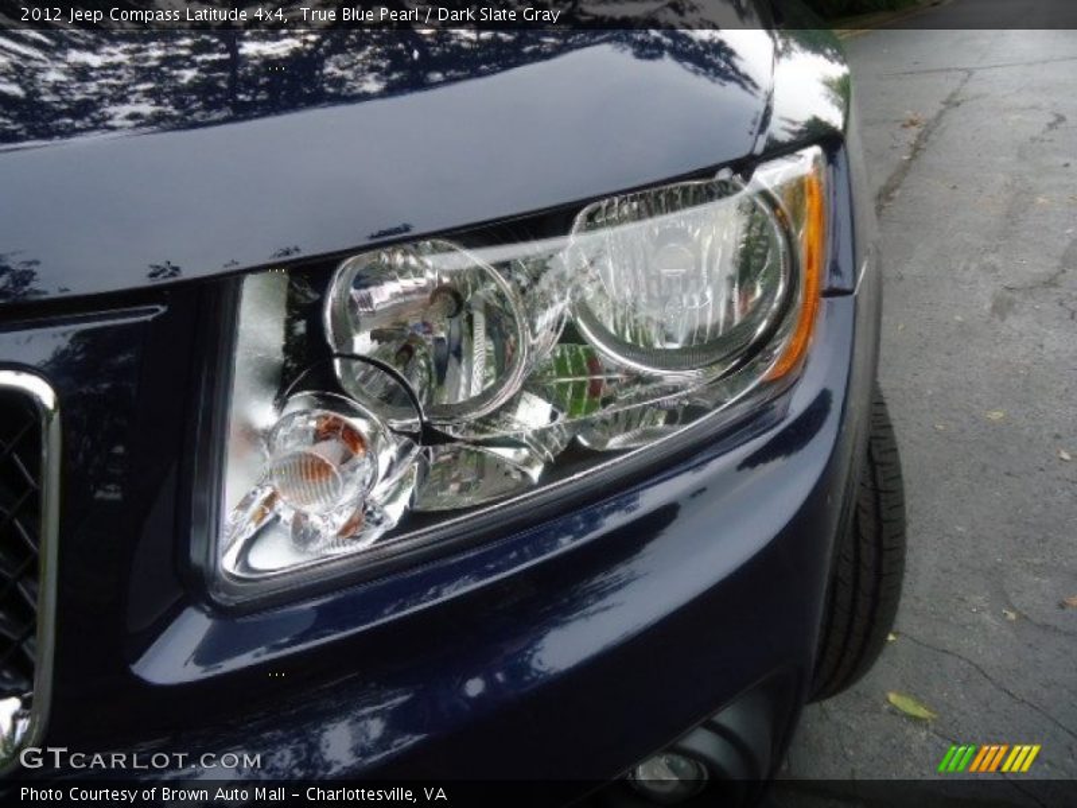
What is the distance between the camera and the car tire near (866, 566)? Answer: 145.8 cm
Tell me how wide the circular reflector housing near (680, 278) is. Answer: 15.7 cm
Could you estimate how far the circular reflector housing near (680, 278) is from the camera? Answer: 117.1 cm
